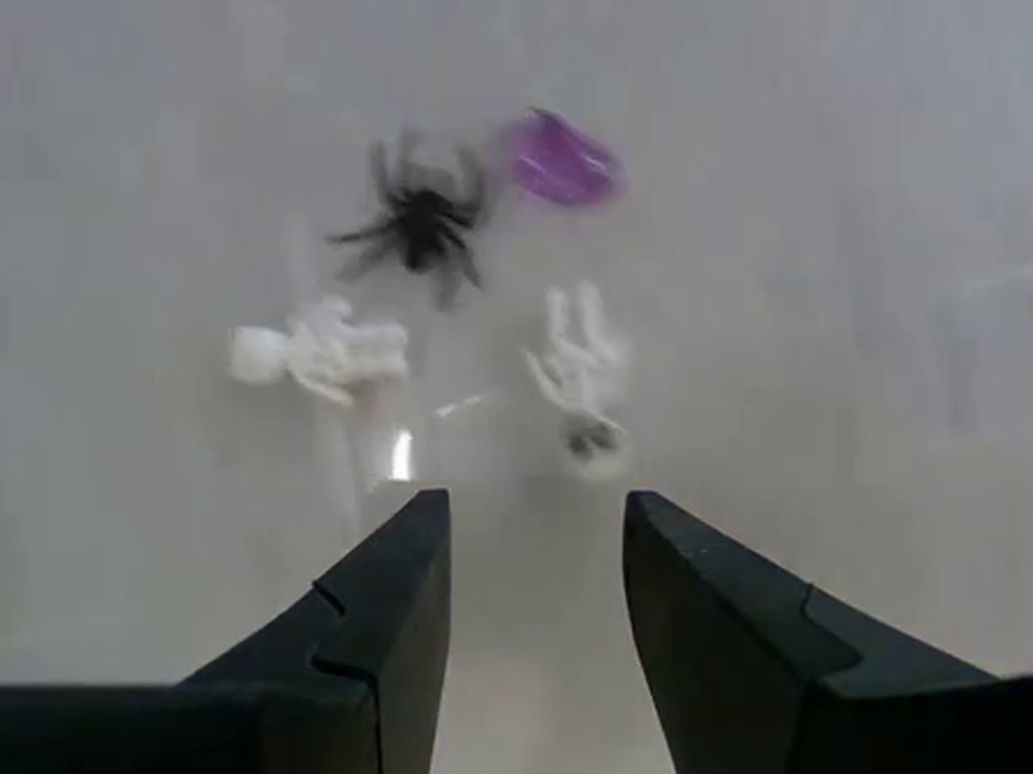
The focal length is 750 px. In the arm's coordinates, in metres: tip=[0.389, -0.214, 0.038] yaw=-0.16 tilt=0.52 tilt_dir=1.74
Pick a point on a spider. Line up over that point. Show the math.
Spider: at (420, 223)
Spot straight below the gripper: (573, 531)
Gap right in the image ≈ -0.030 m
Gap up in the image ≈ 0.062 m
Image right, in the arm's axes = (cos(yaw), sin(yaw)) = (cos(-0.16), sin(-0.16)) = (0.987, -0.159)
Image up, in the arm's axes = (-sin(yaw), cos(yaw)) = (0.159, 0.987)
Move = gap right * image right + gap up * image up = -0.030 * (0.987, -0.159) + 0.062 * (0.159, 0.987) = (-0.020, 0.066) m
Target = tip + move = (0.389, -0.214) + (-0.020, 0.066) = (0.369, -0.148) m
Distance to move = sqrt((-0.020)^2 + 0.066^2) = 0.069 m
Lined up before the move (within 0.02 m)? 0.069 >= 0.02, so no
